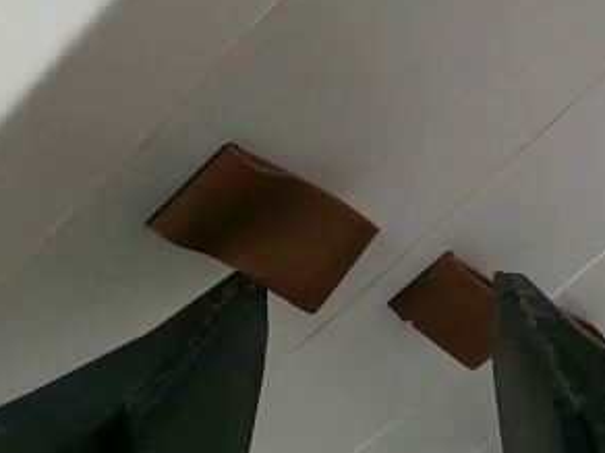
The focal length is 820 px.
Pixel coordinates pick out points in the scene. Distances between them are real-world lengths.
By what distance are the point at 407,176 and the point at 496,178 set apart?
0.086ft

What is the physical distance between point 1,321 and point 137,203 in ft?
0.100

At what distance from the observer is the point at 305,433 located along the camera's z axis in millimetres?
235

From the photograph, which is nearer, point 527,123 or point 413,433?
point 527,123

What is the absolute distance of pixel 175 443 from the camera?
9.7 cm

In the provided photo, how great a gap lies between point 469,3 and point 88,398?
0.273 feet

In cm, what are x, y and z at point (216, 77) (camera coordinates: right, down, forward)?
(-1.2, -2.1, 11.8)

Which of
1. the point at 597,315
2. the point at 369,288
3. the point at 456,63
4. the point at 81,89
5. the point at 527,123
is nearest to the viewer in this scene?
the point at 81,89

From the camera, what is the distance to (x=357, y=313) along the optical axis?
0.191 meters

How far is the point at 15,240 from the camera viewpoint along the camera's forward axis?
0.127 m

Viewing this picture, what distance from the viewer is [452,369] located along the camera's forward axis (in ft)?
0.802

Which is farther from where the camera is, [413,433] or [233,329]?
[413,433]

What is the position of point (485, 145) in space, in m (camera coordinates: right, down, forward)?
(0.037, -0.016, 0.161)

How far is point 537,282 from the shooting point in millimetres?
224

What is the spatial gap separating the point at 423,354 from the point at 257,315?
0.093 m

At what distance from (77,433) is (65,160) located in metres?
0.051

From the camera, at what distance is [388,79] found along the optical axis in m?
0.134

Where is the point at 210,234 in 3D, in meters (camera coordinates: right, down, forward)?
(-0.015, 0.001, 0.141)

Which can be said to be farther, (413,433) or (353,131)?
(413,433)

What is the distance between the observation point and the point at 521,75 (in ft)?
0.490

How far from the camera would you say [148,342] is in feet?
0.361

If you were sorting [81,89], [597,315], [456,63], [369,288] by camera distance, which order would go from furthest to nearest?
[597,315] → [369,288] → [456,63] → [81,89]

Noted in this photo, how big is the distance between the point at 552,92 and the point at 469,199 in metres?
0.030
